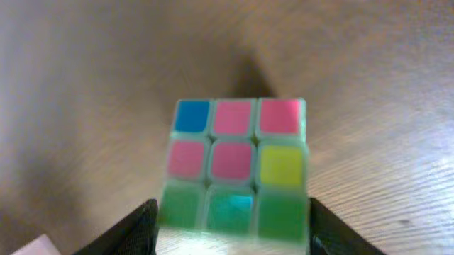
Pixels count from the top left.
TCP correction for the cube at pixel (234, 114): right by 0.4 cm / up by 3.8 cm
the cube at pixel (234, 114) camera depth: 9.1 cm
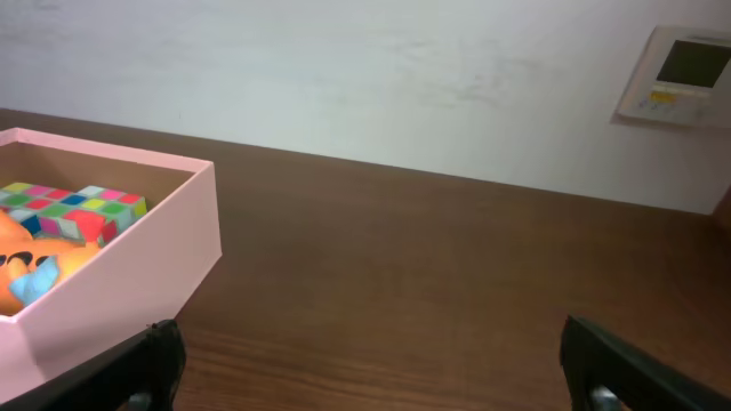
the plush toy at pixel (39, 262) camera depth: 24.4 cm
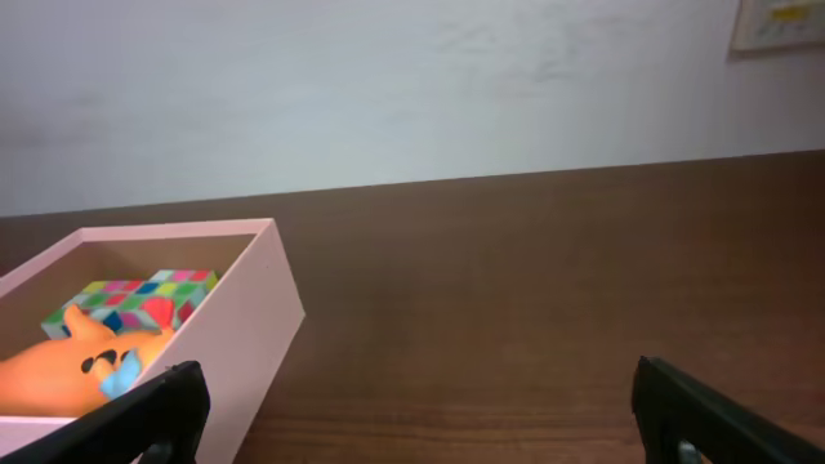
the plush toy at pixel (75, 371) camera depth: 27.1 cm
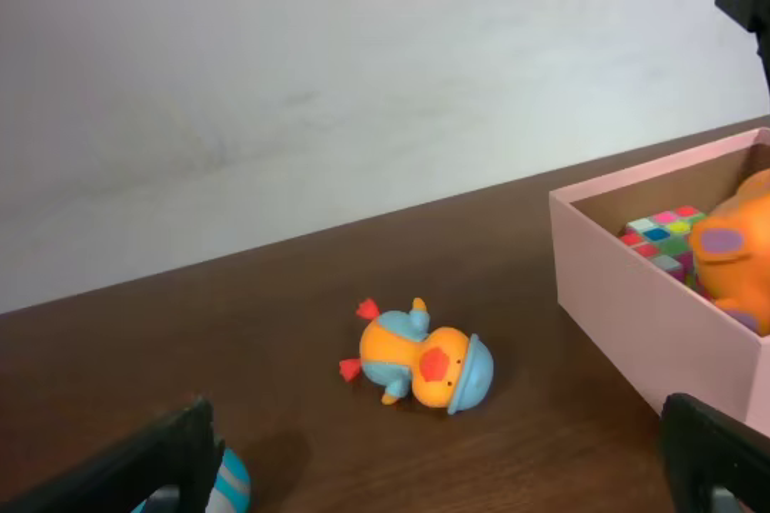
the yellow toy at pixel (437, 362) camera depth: 29.2 cm
